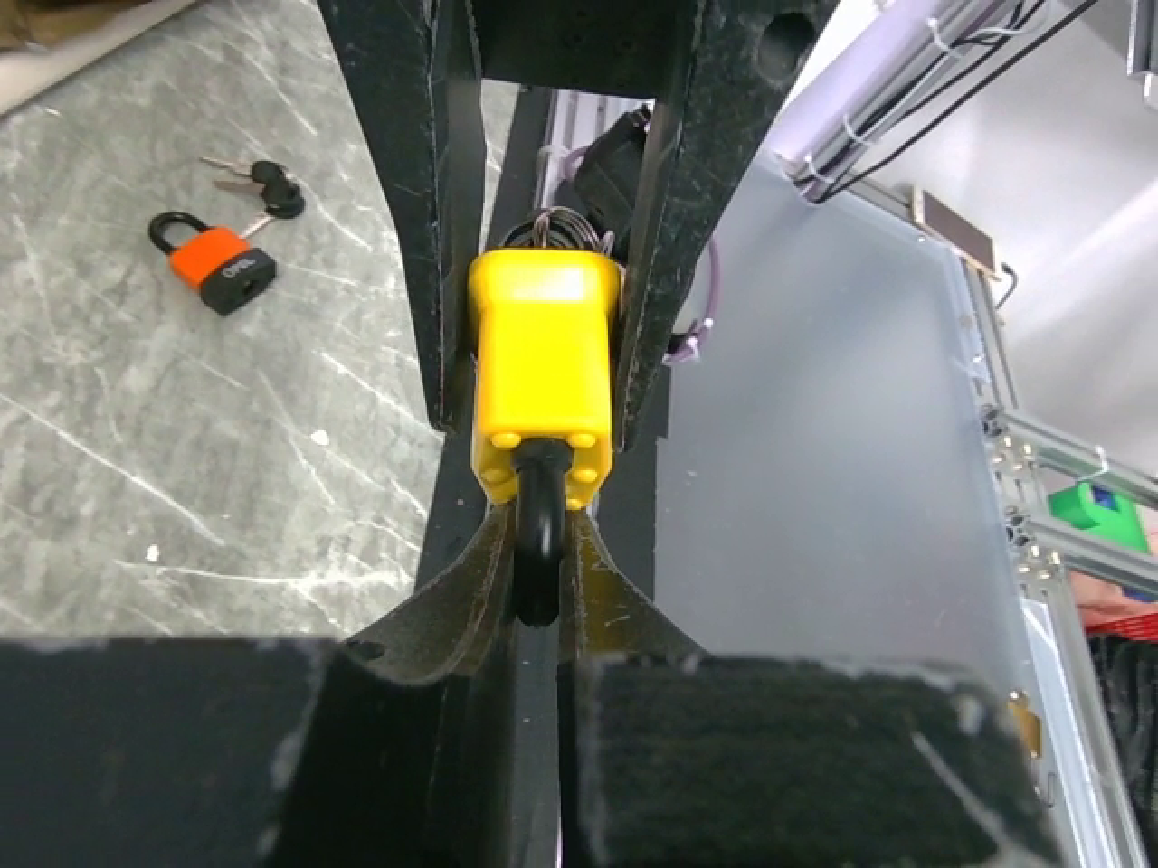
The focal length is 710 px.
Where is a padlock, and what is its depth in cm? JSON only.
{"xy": [223, 270], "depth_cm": 40.9}
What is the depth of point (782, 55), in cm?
9.6
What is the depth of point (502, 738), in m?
0.067
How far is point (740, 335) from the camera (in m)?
0.616
